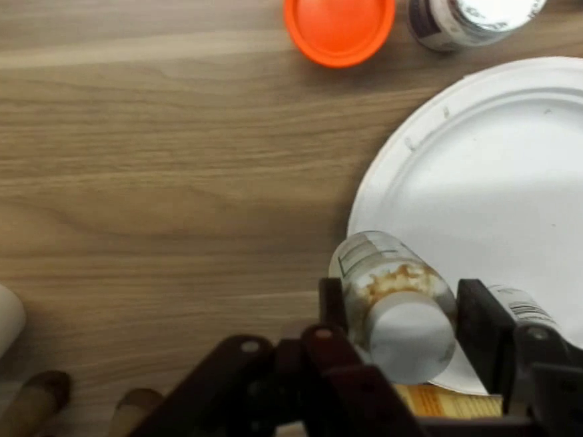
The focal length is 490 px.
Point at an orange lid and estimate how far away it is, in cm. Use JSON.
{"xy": [339, 28], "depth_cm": 22.3}
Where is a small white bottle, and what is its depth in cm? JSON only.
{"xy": [398, 295], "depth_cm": 15.4}
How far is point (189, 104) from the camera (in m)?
0.29
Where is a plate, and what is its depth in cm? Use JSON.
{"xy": [534, 182], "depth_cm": 30.4}
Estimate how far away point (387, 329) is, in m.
0.15
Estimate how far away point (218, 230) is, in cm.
31.4
